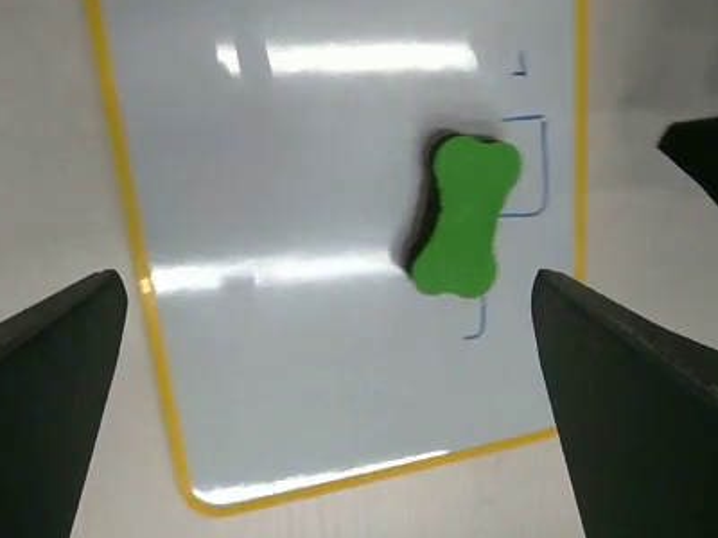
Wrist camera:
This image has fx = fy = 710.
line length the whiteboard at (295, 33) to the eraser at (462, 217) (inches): 4
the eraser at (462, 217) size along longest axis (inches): 3
